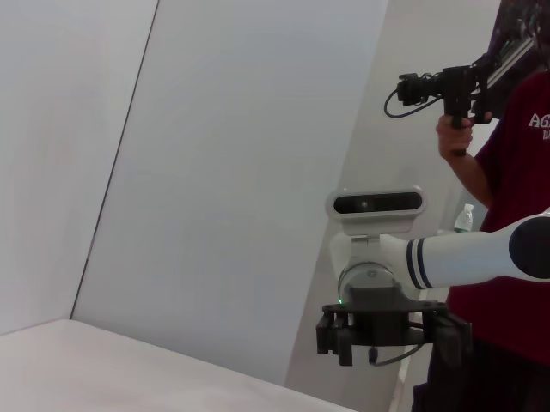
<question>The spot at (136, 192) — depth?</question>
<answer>910 mm</answer>
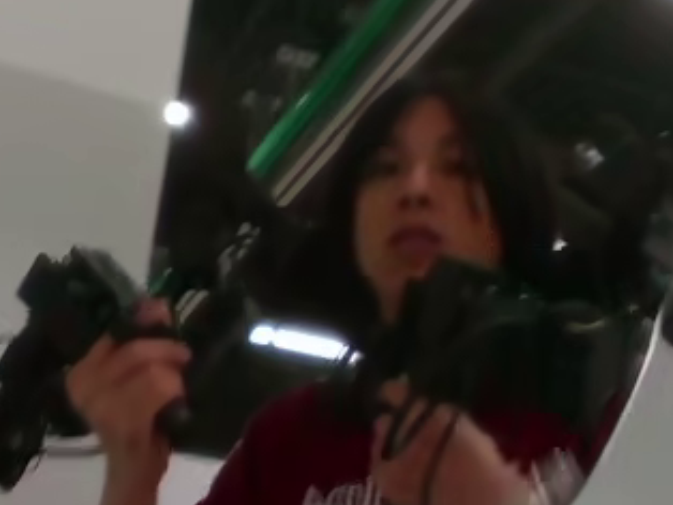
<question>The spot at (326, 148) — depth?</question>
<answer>4949 mm</answer>
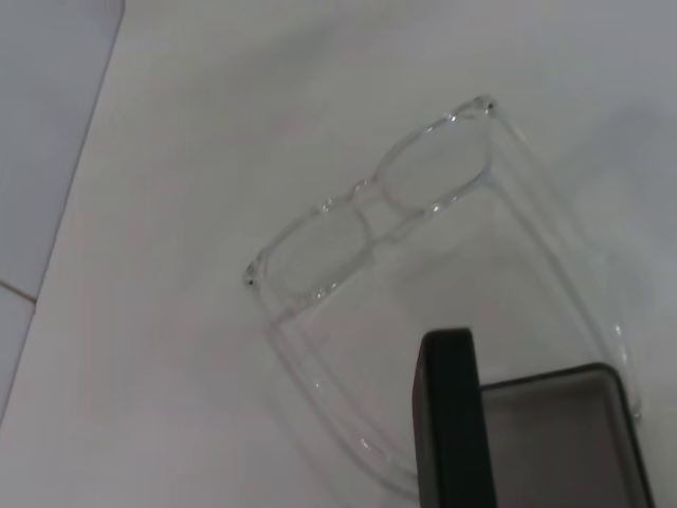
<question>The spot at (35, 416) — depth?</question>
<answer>428 mm</answer>
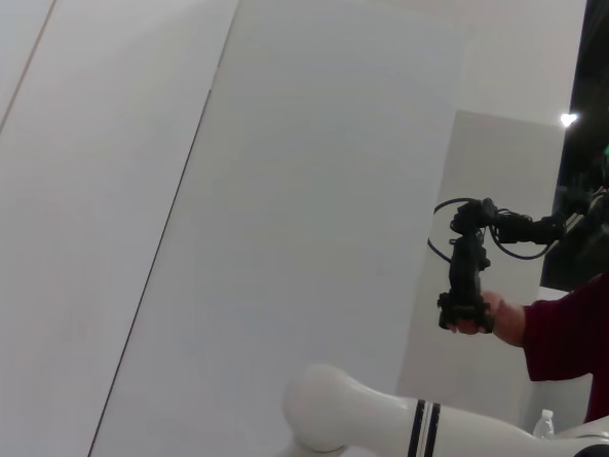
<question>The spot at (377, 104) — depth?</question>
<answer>1006 mm</answer>
